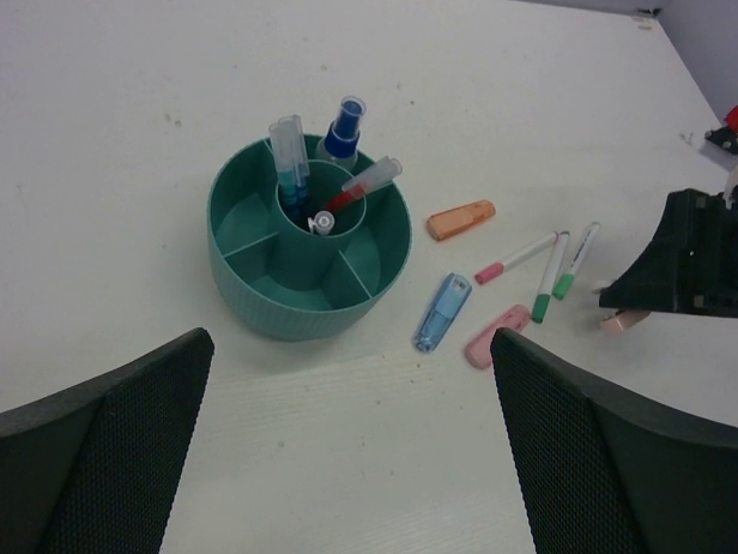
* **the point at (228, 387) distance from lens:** 36.2 centimetres.
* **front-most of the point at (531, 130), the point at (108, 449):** The point at (108, 449).
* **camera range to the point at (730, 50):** 74.3 centimetres.
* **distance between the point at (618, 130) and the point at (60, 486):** 72.9 centimetres.
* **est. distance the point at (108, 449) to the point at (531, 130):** 60.0 centimetres.
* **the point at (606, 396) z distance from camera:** 9.0 centimetres.
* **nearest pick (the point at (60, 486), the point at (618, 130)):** The point at (60, 486).
